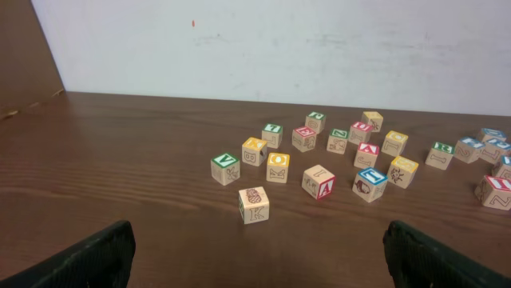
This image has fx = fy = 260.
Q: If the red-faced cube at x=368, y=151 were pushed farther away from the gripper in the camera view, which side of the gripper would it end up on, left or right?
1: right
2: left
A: 1
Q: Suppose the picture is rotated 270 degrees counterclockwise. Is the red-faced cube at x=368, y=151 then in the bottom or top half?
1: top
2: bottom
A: 2
